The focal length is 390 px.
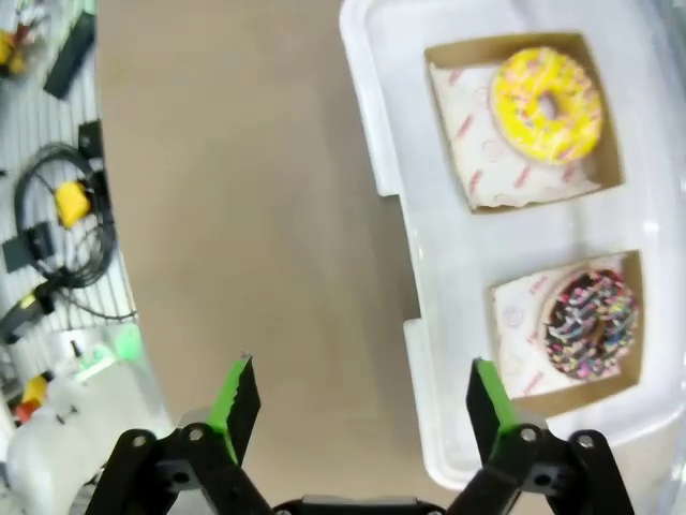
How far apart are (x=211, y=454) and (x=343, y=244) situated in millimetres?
242

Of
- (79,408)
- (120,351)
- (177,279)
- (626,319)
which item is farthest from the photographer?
(120,351)

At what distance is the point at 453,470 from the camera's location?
0.319 metres

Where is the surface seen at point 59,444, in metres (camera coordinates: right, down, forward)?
(-0.332, 0.208, 0.333)

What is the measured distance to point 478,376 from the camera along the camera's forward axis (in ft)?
0.409

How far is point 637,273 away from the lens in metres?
0.258

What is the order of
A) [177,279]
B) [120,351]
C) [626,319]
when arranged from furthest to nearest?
[120,351] > [177,279] > [626,319]

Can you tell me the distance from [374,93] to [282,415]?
294 millimetres

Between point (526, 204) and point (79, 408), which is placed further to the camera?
point (79, 408)

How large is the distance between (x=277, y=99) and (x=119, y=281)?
37.6 centimetres

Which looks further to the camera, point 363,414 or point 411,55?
point 363,414

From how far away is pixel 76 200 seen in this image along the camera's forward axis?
455mm

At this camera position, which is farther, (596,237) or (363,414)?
(363,414)

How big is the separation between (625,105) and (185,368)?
19.12 inches

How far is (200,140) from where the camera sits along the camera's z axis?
0.315m

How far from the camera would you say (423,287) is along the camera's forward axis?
302 mm

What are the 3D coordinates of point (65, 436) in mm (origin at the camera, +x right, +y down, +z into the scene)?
(-332, 203, 349)

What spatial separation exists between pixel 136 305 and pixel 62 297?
0.292 meters

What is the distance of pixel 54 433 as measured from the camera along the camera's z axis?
1.109 feet

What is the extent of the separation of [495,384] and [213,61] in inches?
13.12

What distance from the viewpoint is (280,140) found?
308 millimetres

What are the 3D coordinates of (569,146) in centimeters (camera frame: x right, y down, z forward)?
(17.0, -9.0, 24.9)

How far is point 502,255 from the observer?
0.970 feet
